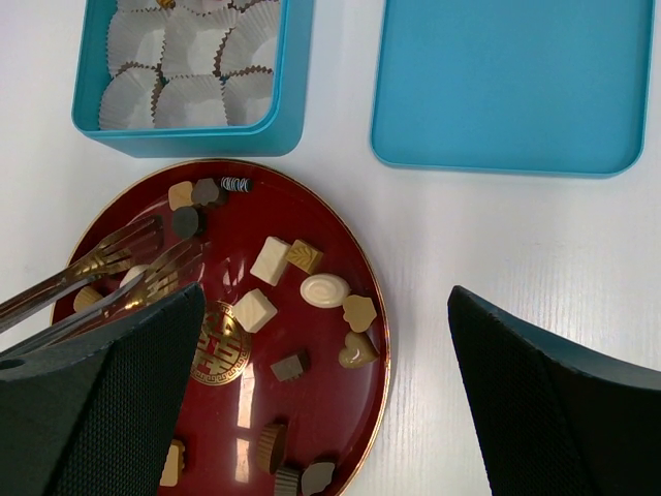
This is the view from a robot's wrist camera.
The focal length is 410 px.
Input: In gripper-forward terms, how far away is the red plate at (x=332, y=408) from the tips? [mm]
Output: 21 millimetres.
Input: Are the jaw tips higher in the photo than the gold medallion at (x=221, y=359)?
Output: Yes.
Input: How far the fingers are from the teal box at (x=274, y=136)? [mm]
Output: 196 millimetres.
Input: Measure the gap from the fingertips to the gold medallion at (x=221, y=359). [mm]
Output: 219 millimetres.
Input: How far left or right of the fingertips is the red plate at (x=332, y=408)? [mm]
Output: Right by 3 millimetres.
